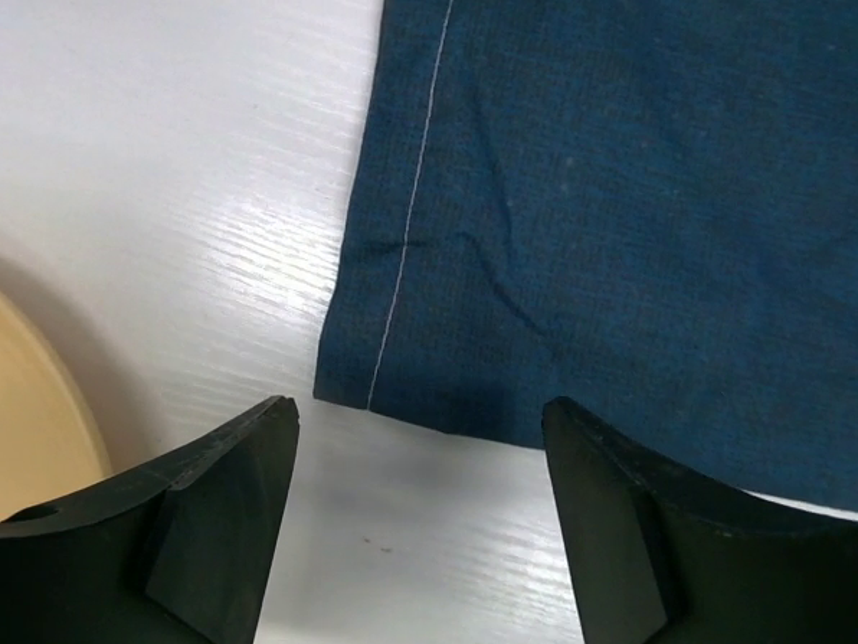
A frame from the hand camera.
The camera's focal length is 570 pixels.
### If I wanted my jaws lined up with the cloth @ <625, 202>, how far would I slide sideways, in millimetres?
Right by 65 millimetres

### Please report the left/right offset of the plate @ <39, 444> from the gripper. In millimetres, please.
Left by 117 millimetres

### How far should I advance the hand so its fingertips are level with the cloth @ <625, 202>, in millimetres?
Approx. 68 millimetres

